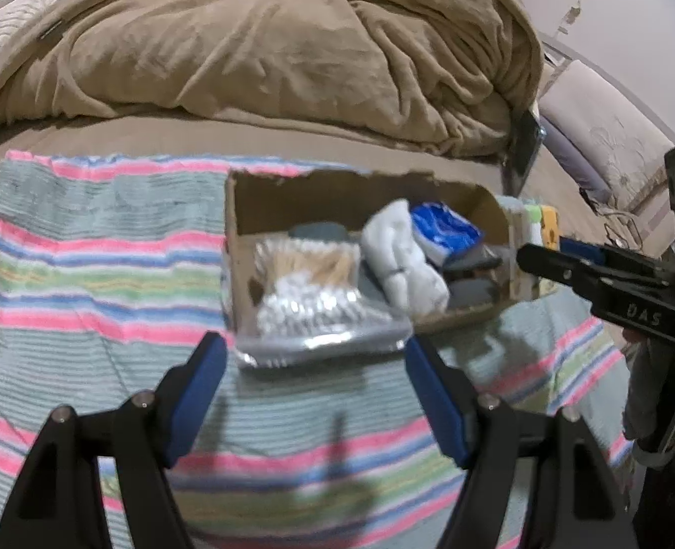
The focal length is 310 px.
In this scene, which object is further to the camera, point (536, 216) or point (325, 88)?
point (325, 88)

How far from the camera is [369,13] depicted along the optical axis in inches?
14.80

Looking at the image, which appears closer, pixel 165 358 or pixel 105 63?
pixel 165 358

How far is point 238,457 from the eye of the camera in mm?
164

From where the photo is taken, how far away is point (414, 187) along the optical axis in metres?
0.259

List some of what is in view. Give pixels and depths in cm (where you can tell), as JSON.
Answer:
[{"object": "blue crinkly packet", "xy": [446, 232], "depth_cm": 25.0}, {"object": "box", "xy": [235, 247]}, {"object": "white rolled cloth", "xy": [401, 262], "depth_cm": 21.2}, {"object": "striped towel", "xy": [65, 288], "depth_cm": 17.1}]

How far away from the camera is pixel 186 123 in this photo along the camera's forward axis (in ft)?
1.158

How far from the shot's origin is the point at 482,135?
1.707 feet

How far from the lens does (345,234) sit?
23.3 centimetres

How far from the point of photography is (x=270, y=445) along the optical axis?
172mm

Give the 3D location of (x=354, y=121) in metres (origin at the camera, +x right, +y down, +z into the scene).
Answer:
(0.030, -0.236, 0.435)

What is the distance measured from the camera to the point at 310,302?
0.146 metres

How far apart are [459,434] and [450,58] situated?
21.47 inches

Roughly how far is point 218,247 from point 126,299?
8.7 centimetres

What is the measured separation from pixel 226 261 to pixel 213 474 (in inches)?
5.80

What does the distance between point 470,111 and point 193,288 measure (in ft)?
1.848

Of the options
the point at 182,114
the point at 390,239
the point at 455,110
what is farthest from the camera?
the point at 455,110

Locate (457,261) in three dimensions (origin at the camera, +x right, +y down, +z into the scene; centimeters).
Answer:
(9.7, -1.0, 23.5)
